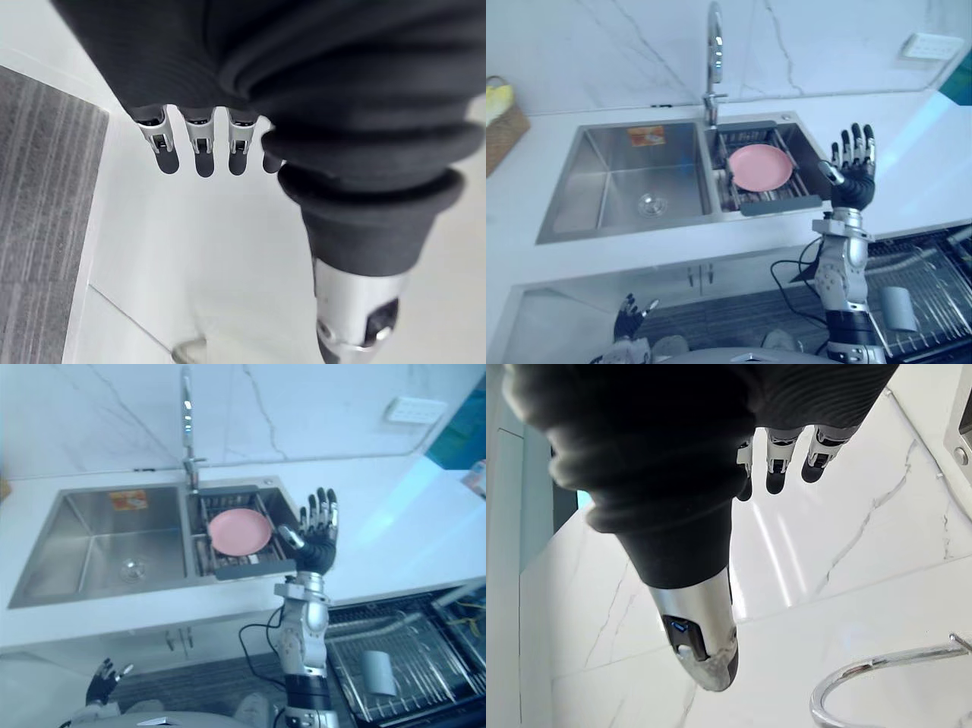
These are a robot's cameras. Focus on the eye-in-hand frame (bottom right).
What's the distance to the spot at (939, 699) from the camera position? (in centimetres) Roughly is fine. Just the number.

33

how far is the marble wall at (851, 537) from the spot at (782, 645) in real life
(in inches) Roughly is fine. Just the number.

10

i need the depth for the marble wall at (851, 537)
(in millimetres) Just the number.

444

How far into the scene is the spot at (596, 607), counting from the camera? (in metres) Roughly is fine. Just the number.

0.80

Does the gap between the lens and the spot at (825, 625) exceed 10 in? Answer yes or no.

Yes

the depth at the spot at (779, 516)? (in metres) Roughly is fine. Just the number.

0.53

